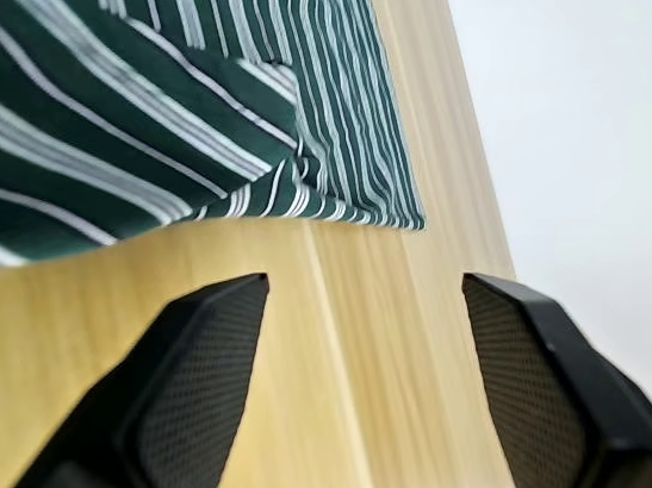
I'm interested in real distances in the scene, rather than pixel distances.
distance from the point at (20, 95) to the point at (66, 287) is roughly 0.059 meters
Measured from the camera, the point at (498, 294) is 0.075 meters away.
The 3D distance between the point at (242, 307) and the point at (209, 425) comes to 0.026 meters.
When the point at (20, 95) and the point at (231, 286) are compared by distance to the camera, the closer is the point at (231, 286).
